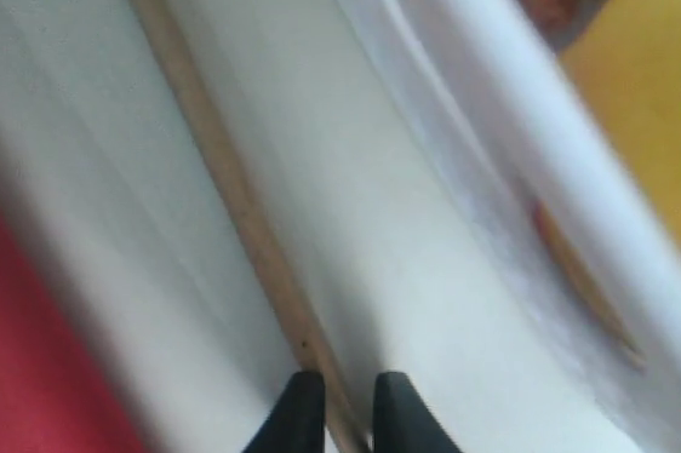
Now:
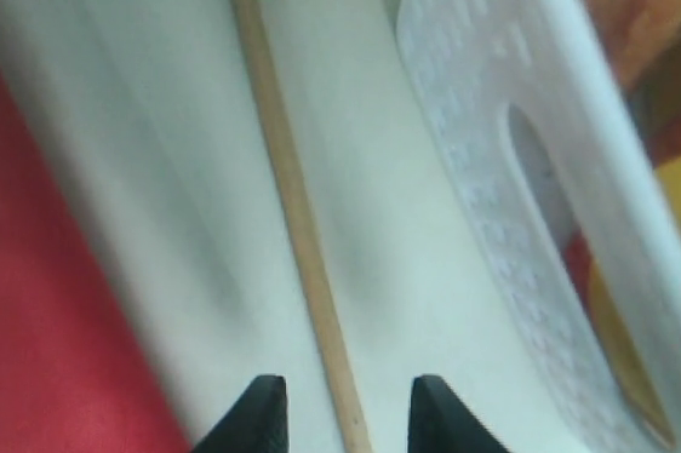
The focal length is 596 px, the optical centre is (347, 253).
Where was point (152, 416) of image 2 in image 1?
[87, 411]
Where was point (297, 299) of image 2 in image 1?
[239, 264]
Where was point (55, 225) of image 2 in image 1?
out of view
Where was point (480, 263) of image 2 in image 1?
[443, 196]
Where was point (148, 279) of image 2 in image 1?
[71, 261]
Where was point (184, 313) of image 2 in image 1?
[116, 294]
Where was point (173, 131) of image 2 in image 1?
[76, 94]
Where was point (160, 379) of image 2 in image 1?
[97, 371]
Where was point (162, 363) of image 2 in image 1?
[99, 353]
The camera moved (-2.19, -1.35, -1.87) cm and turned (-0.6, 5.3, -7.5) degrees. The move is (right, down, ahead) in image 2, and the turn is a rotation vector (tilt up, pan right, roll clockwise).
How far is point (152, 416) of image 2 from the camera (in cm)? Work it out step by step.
Same point in image 1: (87, 411)
Lens distortion: small
Without the rotation = (87, 411) rotated by (0.6, -5.3, 7.5) degrees = (0, 371)
Disparity in x = 0 - 152 = -152 px
Pixels from centre = 0 - 347 = -347 px
Depth = (focal length × move right - pixels from centre × move ahead) / disparity = (596 × (-2.19) - (-347) × (-1.87)) / (-152) = (-1305.24 - 648.89) / (-152) = -1954.13 / (-152) = 12.9 cm
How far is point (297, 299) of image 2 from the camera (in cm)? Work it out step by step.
Same point in image 1: (239, 264)
Lens distortion: small
Without the rotation = (239, 264) rotated by (0.6, -5.3, 7.5) degrees = (181, 240)
Disparity in x = 181 - 297 = -116 px
Pixels from centre = 181 - 347 = -166 px
Depth = (focal length × move right - pixels from centre × move ahead) / disparity = (596 × (-2.19) - (-166) × (-1.87)) / (-116) = (-1305.24 - 310.42) / (-116) = -1615.66 / (-116) = 13.9 cm
